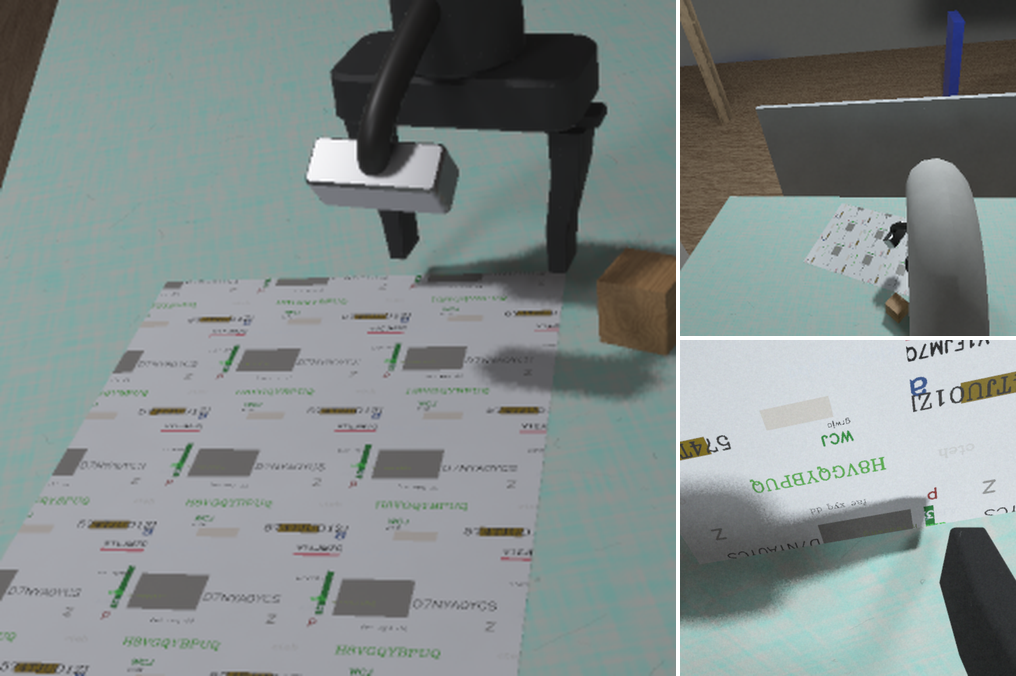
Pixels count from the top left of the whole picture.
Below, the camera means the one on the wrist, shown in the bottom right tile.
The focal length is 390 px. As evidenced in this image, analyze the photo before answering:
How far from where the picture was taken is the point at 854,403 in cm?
9.2

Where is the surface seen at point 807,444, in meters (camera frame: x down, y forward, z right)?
(-0.016, 0.098, -0.010)

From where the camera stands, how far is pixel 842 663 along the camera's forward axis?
0.164m

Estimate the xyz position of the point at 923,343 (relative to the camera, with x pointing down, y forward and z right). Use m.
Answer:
(-0.035, 0.084, 0.016)

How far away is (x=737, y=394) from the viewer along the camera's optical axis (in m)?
0.090

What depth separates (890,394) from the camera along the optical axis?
0.090 metres

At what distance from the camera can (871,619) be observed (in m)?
0.145

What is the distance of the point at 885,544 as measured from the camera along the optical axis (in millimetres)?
121

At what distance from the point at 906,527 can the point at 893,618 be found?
4.5cm

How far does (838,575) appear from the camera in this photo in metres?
0.129

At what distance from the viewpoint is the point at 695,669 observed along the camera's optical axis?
0.538 feet

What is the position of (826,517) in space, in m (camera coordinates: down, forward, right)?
(0.003, 0.113, -0.006)

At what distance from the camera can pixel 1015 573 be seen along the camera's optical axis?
0.131m

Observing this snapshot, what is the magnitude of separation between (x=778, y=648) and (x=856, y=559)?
5.9 centimetres
